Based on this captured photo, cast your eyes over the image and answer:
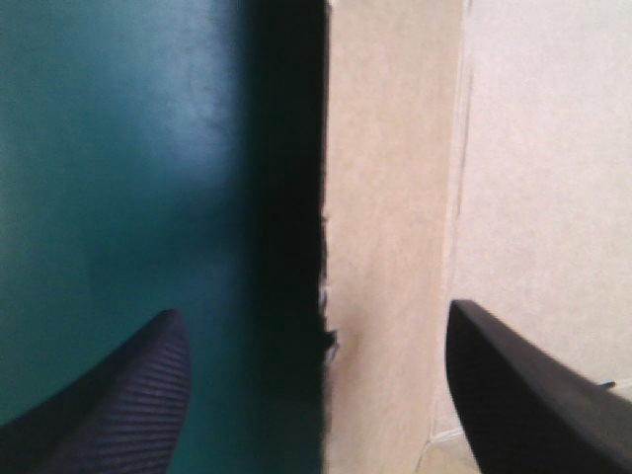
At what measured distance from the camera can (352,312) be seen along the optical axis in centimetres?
13.4

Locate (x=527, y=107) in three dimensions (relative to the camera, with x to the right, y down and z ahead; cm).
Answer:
(9.2, -4.5, 21.0)

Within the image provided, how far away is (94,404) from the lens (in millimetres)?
78

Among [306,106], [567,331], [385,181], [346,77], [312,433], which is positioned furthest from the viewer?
[567,331]

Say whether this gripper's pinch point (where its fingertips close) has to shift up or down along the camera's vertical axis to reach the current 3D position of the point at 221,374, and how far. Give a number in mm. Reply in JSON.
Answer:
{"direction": "down", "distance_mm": 30}

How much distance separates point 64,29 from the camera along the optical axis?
147 mm

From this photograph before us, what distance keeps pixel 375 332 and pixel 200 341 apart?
69 mm

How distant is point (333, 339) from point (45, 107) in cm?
11.0

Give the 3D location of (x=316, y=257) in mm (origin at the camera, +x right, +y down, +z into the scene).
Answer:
(2, 17, 190)

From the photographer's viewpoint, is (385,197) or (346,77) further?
(385,197)

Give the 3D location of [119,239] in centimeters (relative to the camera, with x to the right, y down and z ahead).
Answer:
(-6.4, 0.9, 16.4)

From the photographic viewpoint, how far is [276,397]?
19.7 centimetres

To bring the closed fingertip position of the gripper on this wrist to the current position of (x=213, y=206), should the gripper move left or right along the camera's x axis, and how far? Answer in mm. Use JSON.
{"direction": "left", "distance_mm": 36}

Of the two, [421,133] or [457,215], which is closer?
[421,133]

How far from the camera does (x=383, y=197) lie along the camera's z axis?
0.144 metres

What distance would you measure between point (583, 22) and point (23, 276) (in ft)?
0.775

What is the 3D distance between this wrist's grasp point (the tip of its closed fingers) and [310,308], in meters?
0.074

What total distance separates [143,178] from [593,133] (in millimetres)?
196

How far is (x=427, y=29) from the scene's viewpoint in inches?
6.30

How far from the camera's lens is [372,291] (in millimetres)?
144

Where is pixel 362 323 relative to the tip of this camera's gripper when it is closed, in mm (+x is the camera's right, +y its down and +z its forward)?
(13, 0, 21)

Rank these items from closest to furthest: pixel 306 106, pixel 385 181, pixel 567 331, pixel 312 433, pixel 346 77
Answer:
pixel 346 77
pixel 385 181
pixel 306 106
pixel 312 433
pixel 567 331

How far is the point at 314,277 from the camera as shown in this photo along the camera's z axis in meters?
0.192

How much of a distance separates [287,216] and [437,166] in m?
0.060

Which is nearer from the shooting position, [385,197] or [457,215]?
[385,197]

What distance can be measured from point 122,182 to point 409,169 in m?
0.094

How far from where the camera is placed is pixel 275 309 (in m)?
0.189
